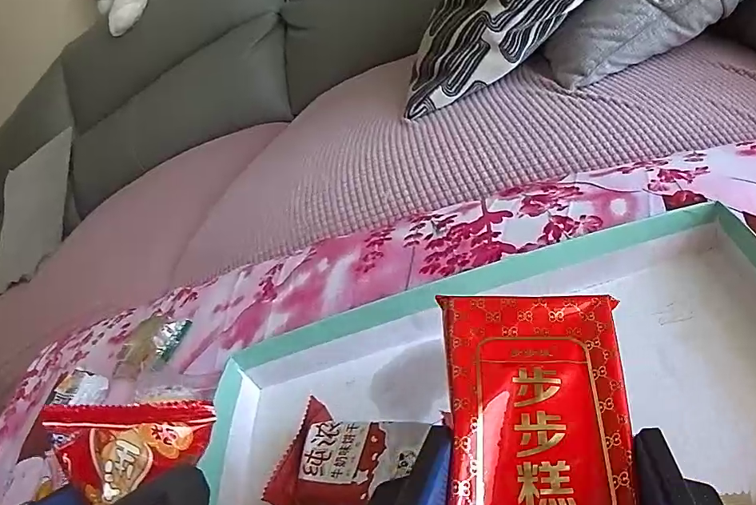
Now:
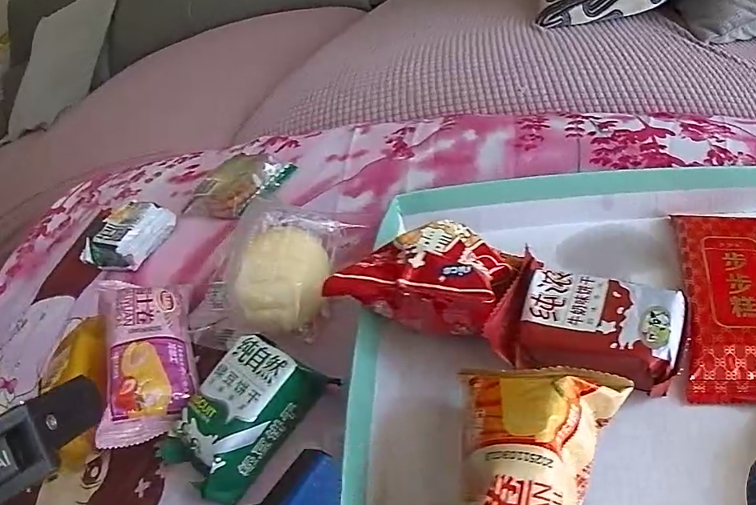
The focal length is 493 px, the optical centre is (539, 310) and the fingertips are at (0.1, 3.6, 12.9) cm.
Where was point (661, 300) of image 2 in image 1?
[414, 439]
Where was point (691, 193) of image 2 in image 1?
[516, 285]
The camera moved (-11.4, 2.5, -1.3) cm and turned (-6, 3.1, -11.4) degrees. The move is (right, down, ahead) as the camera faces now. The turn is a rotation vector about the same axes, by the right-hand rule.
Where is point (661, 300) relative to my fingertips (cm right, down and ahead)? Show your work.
In image 1: (414, 439)
Lens distortion: small
Corrected for the turn = (414, 439) rotated by (6, -3.1, 11.4) degrees = (370, 358)
Parallax in x = 370 - 661 = -291 px
Pixels from centre = 370 - 539 = -169 px
Depth = (focal length · move right - pixels from centre · move ahead) / parallax = (493 · (-11.4) - (-169) · (-1.3)) / (-291) = (-5620.2 - 219.7) / (-291) = -5839.9 / (-291) = 20.1 cm
Right of the camera = (x - centre x) · depth / focal length = (661 - 539) · 20.1 / 493 = 5.0 cm
Down from the camera = (y - centre y) · depth / focal length = (300 - 310) · 20.1 / 493 = -0.4 cm
From the fingertips = (right, down, depth) - fingertips = (5.0, -0.4, 20.1) - (0.1, 3.6, 12.9) = (4.9, -4.0, 7.2) cm
Between the fingers? no
